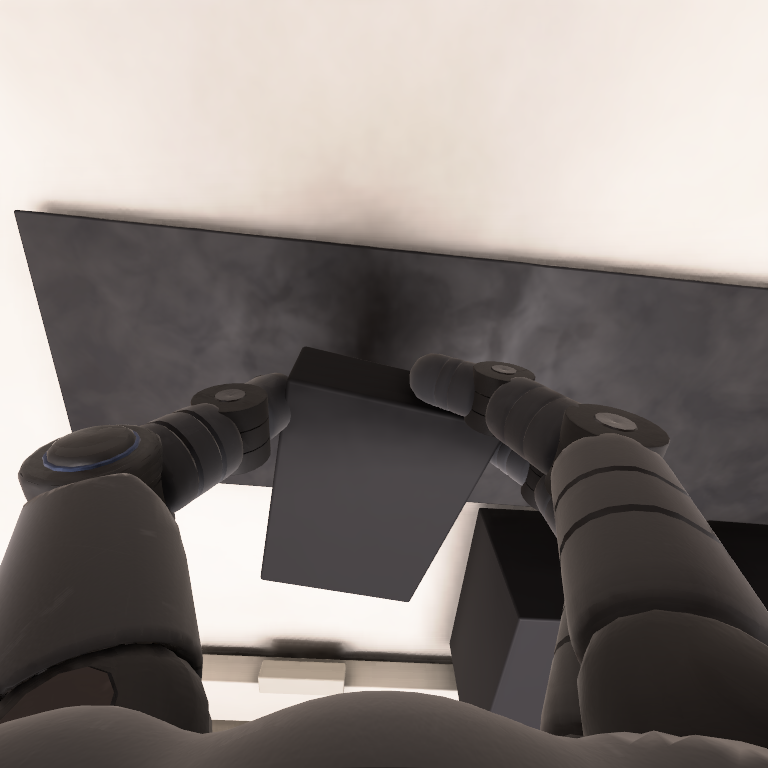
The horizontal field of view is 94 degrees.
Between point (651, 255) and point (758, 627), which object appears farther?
point (651, 255)

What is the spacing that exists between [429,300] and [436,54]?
0.16 metres

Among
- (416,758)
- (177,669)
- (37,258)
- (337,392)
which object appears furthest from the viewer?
(37,258)

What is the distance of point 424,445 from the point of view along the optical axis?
148 millimetres

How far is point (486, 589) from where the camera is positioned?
1.098 ft

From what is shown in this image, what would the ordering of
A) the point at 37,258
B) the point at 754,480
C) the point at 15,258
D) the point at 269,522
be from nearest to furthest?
the point at 269,522 → the point at 37,258 → the point at 15,258 → the point at 754,480

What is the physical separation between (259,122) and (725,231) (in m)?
0.36

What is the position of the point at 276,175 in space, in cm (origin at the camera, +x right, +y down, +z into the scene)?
(-7.9, -15.3, 26.0)

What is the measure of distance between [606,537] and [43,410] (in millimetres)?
445

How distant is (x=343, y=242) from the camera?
10.90 inches

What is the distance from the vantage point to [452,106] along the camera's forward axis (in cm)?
24.5

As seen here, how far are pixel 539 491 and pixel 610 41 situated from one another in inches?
11.72

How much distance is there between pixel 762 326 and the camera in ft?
0.91

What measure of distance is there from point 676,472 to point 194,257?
0.45 m

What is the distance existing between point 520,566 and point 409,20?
1.352ft

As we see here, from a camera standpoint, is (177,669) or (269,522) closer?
(177,669)

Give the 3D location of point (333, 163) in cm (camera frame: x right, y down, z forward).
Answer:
(-3.7, -16.0, 25.7)

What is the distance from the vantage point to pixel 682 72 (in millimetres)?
238

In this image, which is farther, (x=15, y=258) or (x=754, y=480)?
(x=754, y=480)

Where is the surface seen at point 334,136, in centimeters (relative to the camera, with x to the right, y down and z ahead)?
(-3.5, -17.5, 25.1)

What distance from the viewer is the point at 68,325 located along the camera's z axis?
275 millimetres

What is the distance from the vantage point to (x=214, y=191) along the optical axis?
263 mm

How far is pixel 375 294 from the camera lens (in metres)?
0.27
